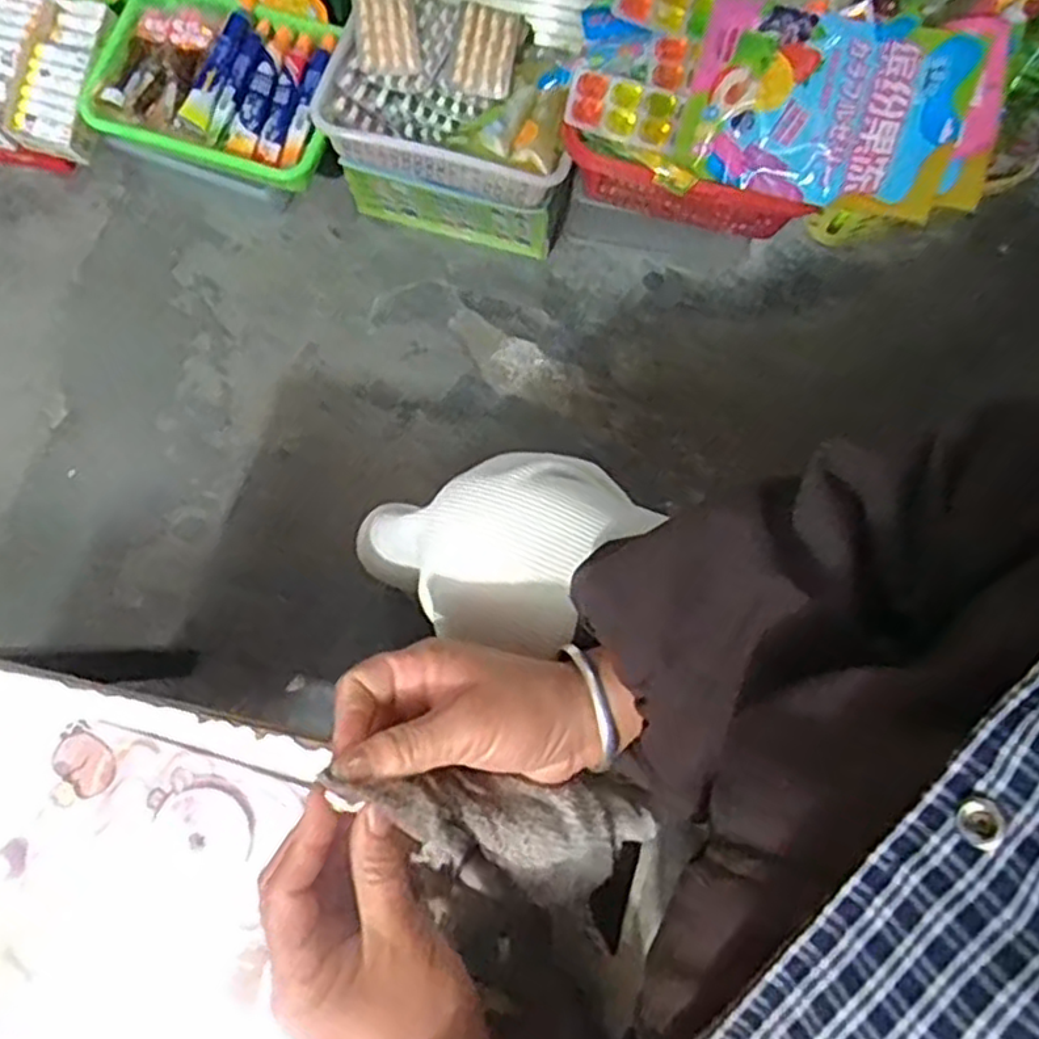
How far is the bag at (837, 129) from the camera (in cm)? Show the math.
Opposite edges: (702, 116), (1000, 116)
Physical size ~ 27.8 cm
Apparent size = 1000 - 702 = 298 px
Focal length ~ 830 px
Distance from the camera = focal length * physical size / apparent size = 830 * 27.8 / 298 = 77.4 cm
